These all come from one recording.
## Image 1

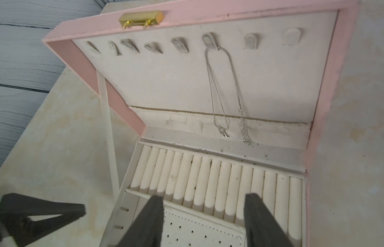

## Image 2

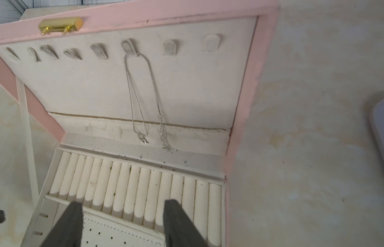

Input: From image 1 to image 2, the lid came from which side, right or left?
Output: right
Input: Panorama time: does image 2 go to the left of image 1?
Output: no
